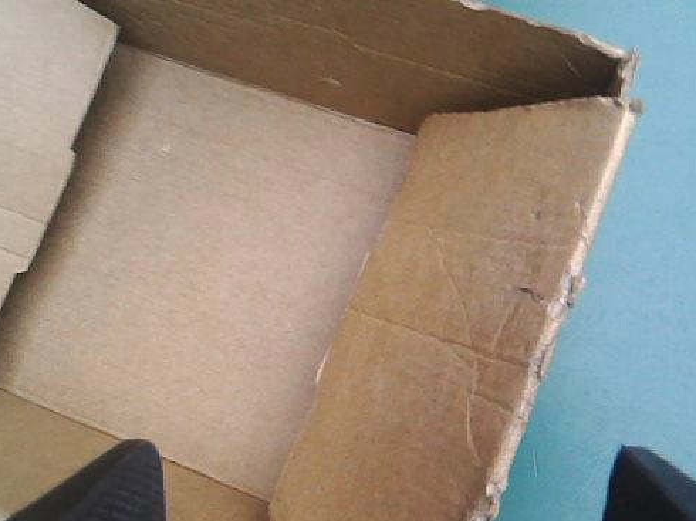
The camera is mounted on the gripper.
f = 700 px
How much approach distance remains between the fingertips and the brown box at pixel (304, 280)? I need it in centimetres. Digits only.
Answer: 18.3
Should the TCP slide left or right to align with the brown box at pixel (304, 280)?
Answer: left
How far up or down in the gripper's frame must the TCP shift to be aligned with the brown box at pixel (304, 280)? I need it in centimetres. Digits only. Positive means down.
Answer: 2.2
